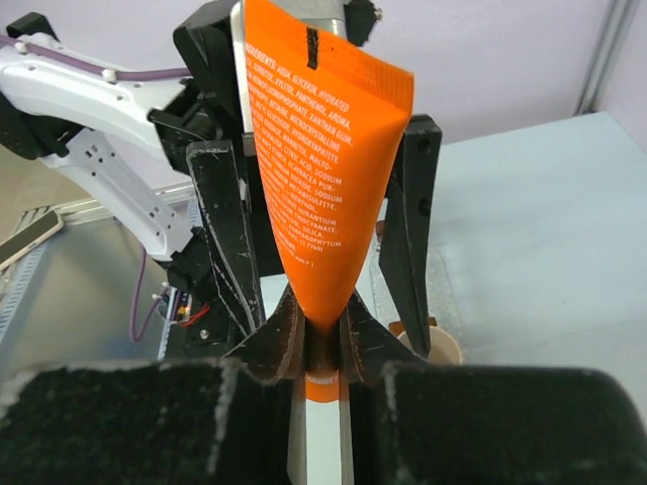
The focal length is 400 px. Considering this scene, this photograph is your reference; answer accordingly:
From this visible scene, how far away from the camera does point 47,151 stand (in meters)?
0.41

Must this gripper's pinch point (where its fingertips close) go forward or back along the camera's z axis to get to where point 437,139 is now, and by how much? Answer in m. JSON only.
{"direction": "forward", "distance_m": 0.050}

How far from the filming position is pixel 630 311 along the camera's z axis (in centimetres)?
52.7

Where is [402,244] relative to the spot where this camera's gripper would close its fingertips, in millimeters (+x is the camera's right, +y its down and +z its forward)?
(41, -17, 62)

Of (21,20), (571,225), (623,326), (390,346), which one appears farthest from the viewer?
(571,225)

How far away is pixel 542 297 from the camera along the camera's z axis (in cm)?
56.5

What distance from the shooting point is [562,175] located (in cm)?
69.0

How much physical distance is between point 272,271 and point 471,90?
26.74 inches

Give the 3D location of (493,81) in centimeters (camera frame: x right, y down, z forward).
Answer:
(31.7, -31.3, 75.0)

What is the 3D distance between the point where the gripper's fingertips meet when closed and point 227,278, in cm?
9.1

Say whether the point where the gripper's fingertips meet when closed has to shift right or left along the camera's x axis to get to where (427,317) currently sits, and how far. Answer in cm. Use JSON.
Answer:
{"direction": "right", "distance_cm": 5.3}

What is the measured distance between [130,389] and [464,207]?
27.99 inches

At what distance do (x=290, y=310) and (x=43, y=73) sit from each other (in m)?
0.36

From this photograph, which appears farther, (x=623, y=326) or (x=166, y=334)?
(x=166, y=334)

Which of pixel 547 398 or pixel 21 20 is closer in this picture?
pixel 547 398

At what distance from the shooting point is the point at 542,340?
0.53 metres

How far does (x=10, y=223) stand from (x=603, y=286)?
123.6 centimetres

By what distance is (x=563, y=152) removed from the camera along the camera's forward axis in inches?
28.41

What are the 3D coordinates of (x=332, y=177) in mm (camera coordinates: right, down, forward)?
(1, -13, 77)

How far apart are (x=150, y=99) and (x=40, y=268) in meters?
0.71

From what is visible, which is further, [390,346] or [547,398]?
[390,346]

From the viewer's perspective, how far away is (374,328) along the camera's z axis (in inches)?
3.82

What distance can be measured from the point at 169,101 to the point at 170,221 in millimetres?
255

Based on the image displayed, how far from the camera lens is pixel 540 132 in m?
0.76

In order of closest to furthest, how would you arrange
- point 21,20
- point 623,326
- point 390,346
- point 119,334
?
1. point 390,346
2. point 21,20
3. point 623,326
4. point 119,334

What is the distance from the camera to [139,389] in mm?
33

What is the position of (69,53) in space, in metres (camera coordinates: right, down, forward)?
(-0.232, -0.172, 0.351)
